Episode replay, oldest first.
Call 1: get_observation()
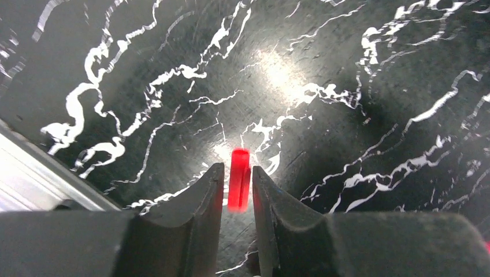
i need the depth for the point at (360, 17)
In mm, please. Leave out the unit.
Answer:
210
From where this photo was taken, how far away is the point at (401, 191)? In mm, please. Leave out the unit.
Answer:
265
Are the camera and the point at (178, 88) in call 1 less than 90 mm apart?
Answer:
No
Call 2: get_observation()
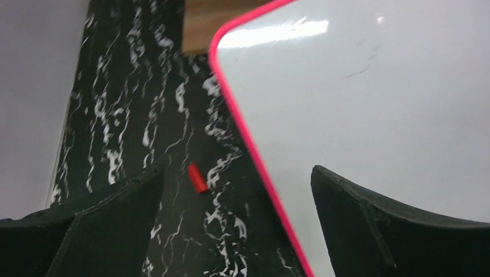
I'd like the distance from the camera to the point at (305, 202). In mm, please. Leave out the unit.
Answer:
206
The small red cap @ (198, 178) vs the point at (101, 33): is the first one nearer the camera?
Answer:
Yes
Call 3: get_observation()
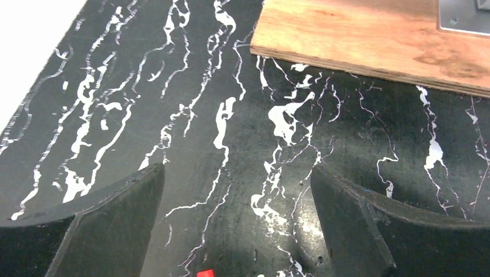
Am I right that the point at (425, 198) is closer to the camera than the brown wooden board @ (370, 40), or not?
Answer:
Yes
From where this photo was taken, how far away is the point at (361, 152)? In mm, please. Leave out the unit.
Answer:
205
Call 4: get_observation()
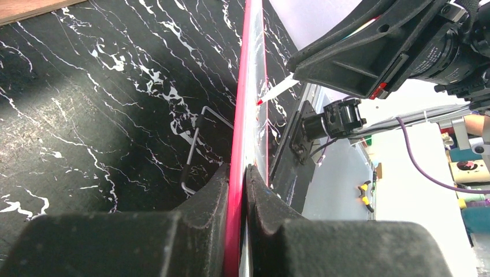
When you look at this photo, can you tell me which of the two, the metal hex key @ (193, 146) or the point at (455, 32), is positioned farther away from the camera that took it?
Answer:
metal hex key @ (193, 146)
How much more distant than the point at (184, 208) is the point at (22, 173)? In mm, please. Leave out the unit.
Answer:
142
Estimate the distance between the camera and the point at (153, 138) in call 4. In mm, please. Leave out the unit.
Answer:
331
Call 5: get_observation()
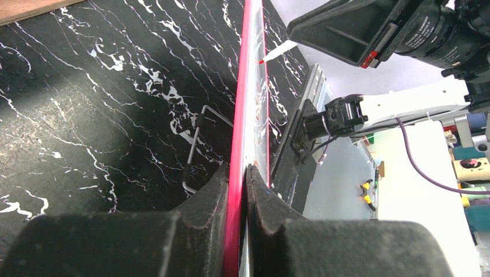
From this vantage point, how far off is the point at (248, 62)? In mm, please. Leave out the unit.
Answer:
164
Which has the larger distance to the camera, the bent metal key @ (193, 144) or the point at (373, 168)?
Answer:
point at (373, 168)
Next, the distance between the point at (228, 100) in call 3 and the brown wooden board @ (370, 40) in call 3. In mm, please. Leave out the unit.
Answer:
147
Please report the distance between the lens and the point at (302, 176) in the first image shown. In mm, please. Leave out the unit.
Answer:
250
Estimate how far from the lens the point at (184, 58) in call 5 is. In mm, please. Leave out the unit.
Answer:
404
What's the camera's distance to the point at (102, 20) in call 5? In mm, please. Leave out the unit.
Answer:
316
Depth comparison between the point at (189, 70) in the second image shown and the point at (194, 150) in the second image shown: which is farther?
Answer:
point at (189, 70) in the second image shown
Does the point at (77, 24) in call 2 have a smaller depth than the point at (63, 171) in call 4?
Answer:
No
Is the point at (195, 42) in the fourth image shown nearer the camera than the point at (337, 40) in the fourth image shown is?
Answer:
No
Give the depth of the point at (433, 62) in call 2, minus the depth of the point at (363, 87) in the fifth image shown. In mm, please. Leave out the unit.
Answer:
-644
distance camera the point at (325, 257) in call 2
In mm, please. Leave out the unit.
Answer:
214
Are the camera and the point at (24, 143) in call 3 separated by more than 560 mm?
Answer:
No
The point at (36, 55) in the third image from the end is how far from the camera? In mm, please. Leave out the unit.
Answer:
268
